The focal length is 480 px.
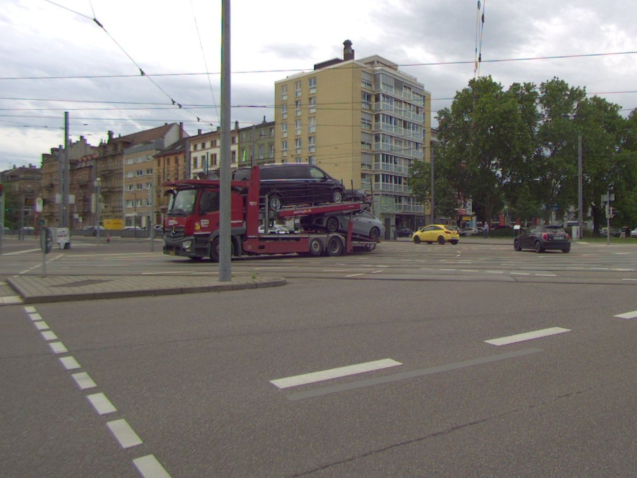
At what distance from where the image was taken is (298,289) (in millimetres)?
9293

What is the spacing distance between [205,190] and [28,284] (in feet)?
36.0

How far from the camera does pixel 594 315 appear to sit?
271 inches

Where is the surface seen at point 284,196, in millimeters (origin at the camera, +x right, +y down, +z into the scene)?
(-1381, -1723, 20283)

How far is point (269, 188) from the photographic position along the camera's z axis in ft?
63.1

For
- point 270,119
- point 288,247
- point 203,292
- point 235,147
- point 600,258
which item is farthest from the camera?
point 235,147

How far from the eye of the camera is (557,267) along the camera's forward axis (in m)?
13.1

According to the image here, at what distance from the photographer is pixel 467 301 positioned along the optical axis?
26.5 ft

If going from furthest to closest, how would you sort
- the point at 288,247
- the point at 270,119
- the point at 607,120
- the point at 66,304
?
the point at 270,119 → the point at 607,120 → the point at 288,247 → the point at 66,304

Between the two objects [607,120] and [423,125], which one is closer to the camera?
[607,120]

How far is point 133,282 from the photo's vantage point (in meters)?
9.24

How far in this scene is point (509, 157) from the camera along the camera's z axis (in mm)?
56922

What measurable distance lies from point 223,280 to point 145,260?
721 cm

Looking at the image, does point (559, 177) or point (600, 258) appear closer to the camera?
point (600, 258)

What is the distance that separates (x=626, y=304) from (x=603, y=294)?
0.87m

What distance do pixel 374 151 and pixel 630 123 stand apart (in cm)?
3414

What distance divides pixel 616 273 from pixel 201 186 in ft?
44.0

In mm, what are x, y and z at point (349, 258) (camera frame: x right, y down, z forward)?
(1074, 641, 16297)

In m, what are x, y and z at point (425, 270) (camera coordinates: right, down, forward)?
(2.76, 0.78, 12.22)

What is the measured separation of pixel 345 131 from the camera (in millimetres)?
64266

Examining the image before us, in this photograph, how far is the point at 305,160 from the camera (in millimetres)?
69716

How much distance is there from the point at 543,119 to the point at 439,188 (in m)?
14.6

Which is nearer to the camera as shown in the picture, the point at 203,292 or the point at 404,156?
the point at 203,292
